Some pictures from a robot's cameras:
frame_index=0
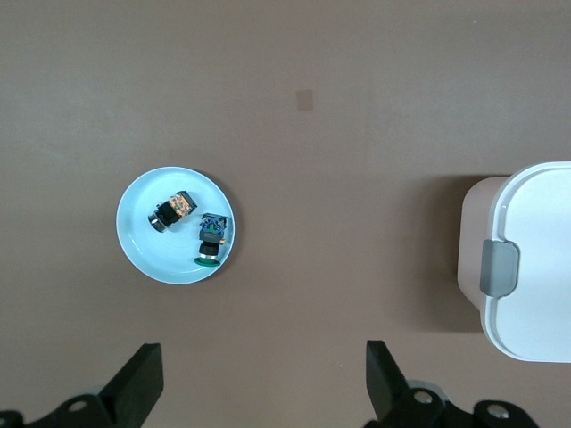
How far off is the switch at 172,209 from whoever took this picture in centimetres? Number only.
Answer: 51.8
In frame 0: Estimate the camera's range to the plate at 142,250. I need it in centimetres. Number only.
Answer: 55.3
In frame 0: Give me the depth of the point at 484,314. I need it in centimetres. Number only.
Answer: 40.2
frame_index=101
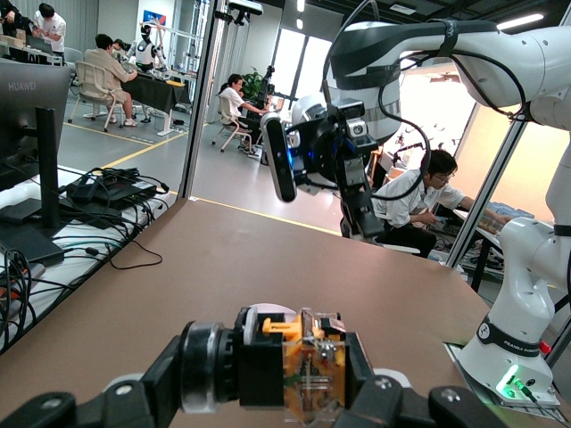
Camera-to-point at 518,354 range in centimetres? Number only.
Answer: 77.9
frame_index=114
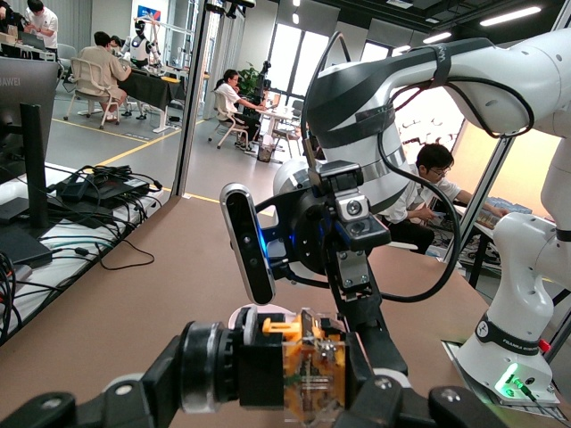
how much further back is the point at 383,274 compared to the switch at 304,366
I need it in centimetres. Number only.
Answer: 111.5
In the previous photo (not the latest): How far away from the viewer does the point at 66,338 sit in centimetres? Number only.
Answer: 64.6
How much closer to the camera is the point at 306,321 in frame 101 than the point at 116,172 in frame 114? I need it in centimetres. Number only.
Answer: 115.0
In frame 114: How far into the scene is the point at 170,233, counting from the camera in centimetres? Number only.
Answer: 112.5
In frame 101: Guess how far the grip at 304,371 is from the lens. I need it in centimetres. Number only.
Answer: 13.4
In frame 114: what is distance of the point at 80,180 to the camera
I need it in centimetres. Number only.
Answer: 115.7
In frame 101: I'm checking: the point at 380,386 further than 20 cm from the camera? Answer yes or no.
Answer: No.
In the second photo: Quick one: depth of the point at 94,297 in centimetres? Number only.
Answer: 76.5
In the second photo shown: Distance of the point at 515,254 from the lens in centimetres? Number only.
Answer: 77.9
